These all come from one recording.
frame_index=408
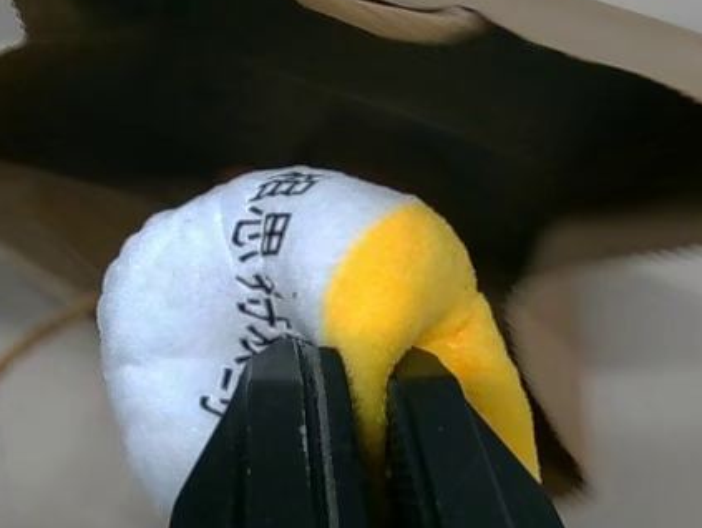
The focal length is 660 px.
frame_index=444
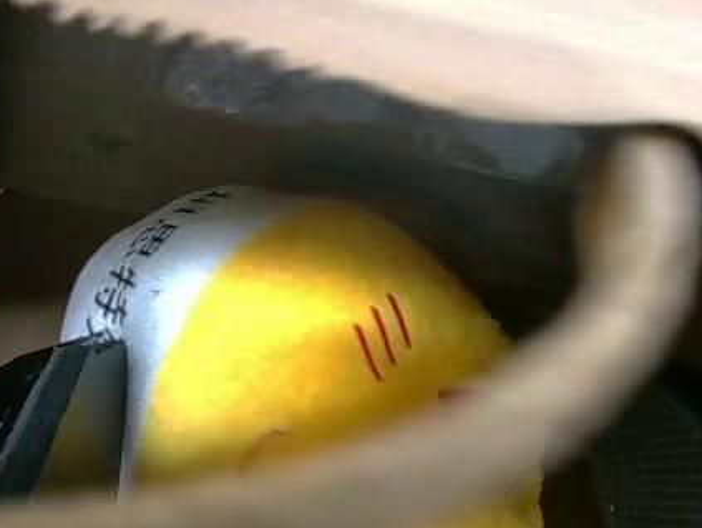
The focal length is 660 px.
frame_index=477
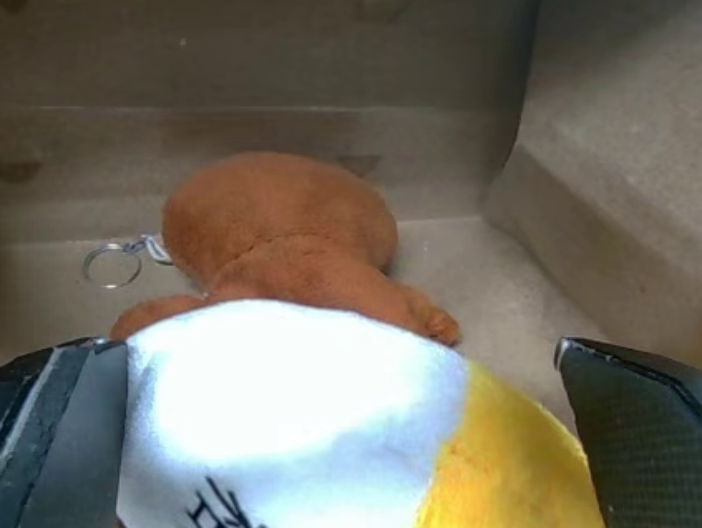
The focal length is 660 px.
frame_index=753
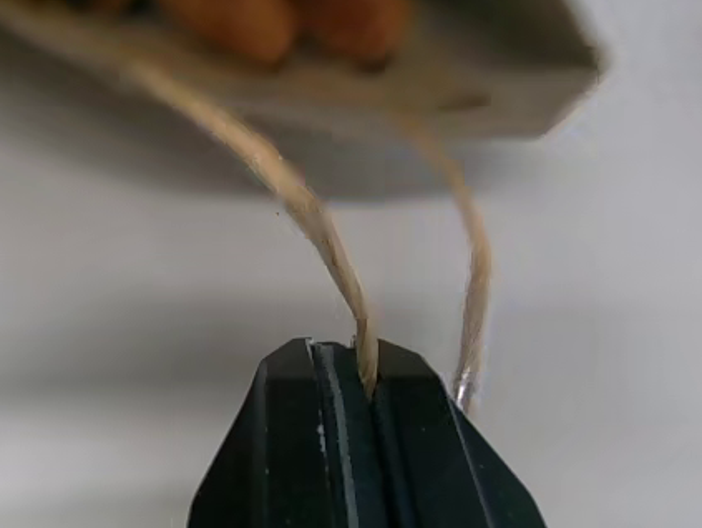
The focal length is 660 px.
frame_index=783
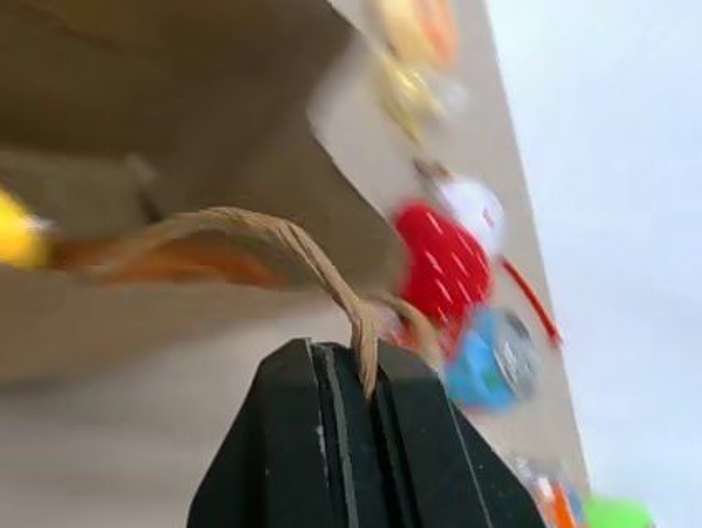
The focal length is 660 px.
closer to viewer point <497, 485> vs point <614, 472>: point <497, 485>
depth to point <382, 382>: 76 millimeters
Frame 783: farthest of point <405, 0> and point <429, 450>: point <405, 0>
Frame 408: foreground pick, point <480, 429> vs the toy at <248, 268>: point <480, 429>
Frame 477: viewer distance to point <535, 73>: 209 millimeters
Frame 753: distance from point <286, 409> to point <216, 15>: 141 millimeters
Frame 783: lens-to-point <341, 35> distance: 221 millimeters
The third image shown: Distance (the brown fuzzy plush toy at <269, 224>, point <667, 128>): 95 millimeters
